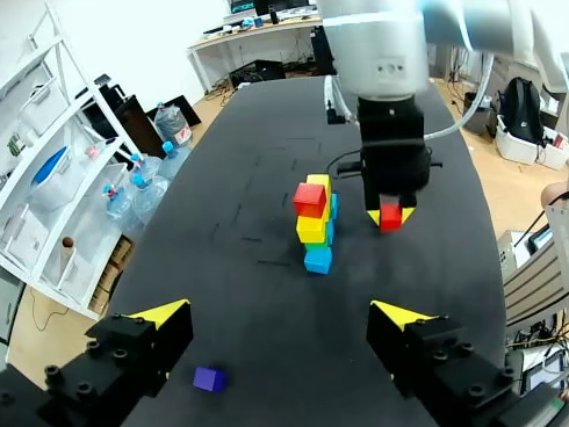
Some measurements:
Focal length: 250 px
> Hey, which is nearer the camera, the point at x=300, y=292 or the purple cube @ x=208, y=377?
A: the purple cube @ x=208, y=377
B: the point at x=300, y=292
A
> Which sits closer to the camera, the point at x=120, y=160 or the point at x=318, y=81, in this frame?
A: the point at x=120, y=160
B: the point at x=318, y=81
B
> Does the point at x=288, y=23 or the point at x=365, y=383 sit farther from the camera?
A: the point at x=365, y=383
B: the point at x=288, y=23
B
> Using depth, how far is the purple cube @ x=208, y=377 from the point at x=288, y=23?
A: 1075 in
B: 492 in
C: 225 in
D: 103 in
D
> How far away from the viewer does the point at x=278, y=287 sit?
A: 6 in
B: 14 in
B
